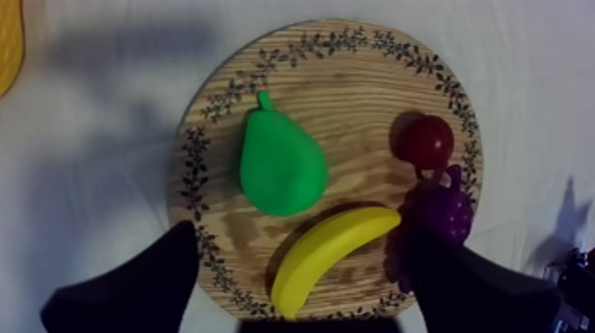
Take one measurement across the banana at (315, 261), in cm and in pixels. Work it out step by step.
Actual span ≈ 13.6 cm
Edge pixels: (272, 301), (376, 206)
Apparent span = √((376 − 272)² + (301 − 206)²) = 141 px
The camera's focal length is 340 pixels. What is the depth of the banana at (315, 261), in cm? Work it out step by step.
Depth = focal length × actual span / apparent span = 340 × 13.6 / 141 = 32.8 cm
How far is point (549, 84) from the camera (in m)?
0.367
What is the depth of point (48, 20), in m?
0.238
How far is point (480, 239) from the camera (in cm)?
38.2
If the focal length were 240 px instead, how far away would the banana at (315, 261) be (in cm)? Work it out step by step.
Depth = focal length × actual span / apparent span = 240 × 13.6 / 141 = 23.1 cm
